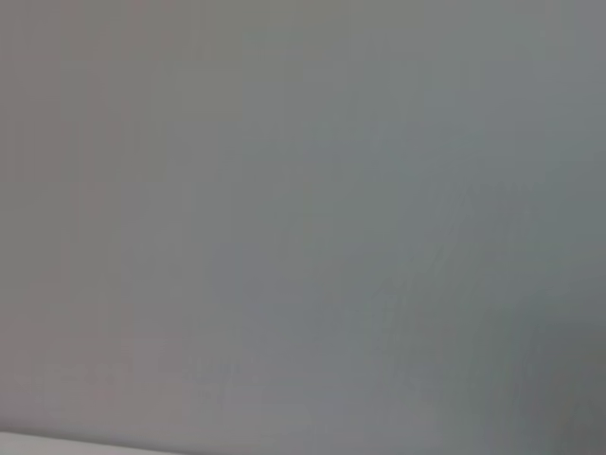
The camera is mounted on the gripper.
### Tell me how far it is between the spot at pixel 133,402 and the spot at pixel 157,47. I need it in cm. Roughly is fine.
21 centimeters

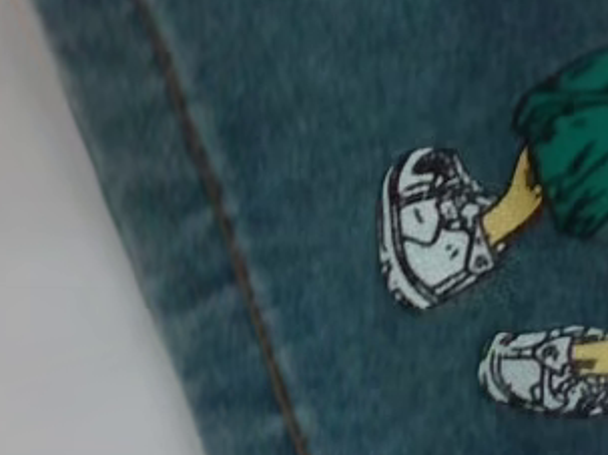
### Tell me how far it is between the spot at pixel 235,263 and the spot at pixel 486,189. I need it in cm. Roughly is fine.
4 centimeters

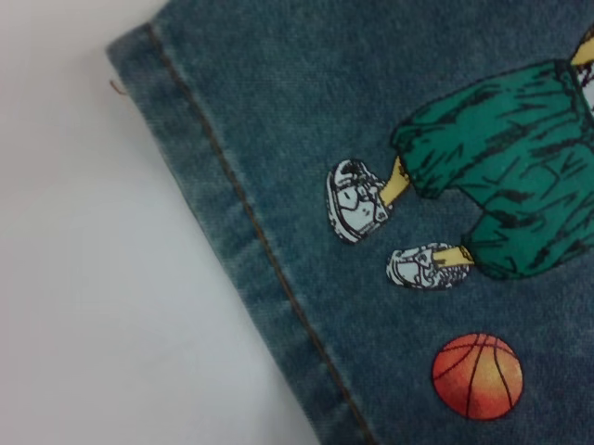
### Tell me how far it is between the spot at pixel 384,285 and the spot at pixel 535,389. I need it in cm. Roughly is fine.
5 centimeters

